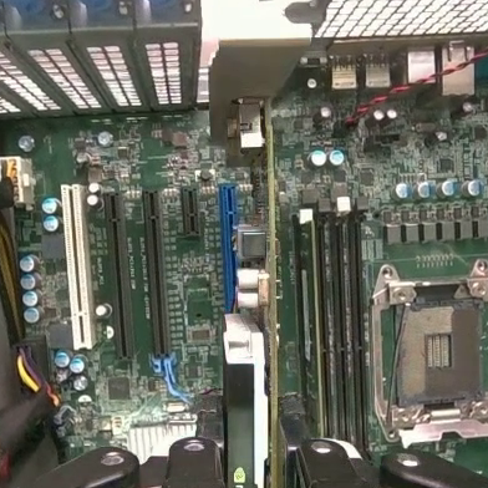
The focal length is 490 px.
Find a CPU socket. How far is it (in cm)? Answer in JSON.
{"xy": [437, 349], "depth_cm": 27.8}
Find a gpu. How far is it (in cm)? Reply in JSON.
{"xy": [247, 367], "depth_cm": 13.6}
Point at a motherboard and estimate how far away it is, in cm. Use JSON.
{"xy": [146, 168], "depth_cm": 26.4}
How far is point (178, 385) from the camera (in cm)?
27.2
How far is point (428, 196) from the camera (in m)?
0.272
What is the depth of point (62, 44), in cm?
16.3
